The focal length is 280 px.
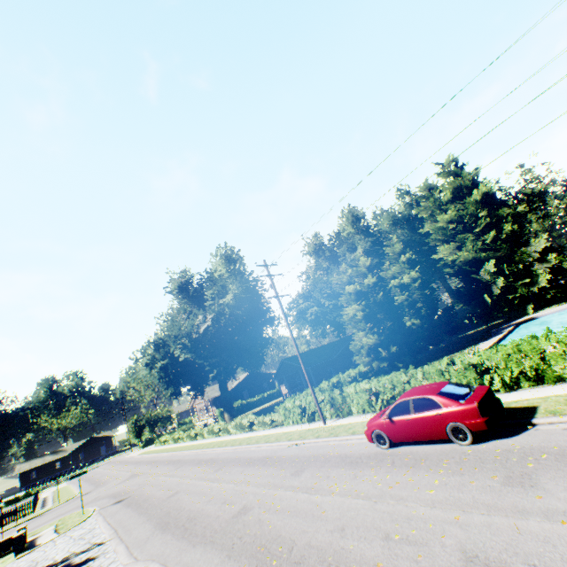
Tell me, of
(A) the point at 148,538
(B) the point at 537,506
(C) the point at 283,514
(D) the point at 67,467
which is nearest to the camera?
(B) the point at 537,506

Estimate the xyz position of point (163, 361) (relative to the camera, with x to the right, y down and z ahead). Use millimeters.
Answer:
(-15098, 9861, 35656)

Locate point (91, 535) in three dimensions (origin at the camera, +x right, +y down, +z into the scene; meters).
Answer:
(-9.27, 12.18, 13.70)

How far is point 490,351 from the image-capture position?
11844mm

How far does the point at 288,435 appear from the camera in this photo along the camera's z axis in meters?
18.8

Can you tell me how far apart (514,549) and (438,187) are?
4583 cm

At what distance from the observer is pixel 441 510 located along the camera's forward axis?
20.3 feet

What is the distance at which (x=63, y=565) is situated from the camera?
1117 centimetres

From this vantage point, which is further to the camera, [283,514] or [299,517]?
[283,514]

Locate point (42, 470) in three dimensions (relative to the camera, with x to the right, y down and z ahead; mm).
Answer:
(-61777, 48125, 72812)

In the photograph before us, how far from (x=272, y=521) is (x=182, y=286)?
34792 mm

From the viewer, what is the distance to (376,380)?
16.2m

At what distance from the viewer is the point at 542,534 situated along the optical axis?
469cm

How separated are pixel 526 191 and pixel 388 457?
43.6 metres

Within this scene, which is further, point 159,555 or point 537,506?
point 159,555

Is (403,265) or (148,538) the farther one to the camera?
(403,265)

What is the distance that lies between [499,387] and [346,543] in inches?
398

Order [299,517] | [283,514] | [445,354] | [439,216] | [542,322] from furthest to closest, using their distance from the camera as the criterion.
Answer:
[439,216], [542,322], [445,354], [283,514], [299,517]

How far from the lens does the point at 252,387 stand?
5822cm

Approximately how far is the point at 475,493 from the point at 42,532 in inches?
991

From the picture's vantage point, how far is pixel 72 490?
111 ft

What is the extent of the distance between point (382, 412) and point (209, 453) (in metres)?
18.9

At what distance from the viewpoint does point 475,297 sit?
131 ft
